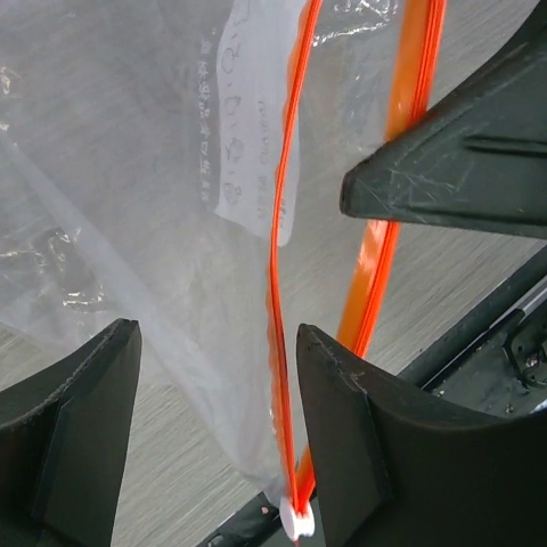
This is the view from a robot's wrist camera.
Sideways, where's the orange strip near (416, 59) compared to the fingertips (millimetres)? The sideways correction needed to align the end effector with the orange strip near (416, 59) is 58 mm to the right.
Still short of the orange strip near (416, 59) after the jaws advance 23 mm straight ahead? yes
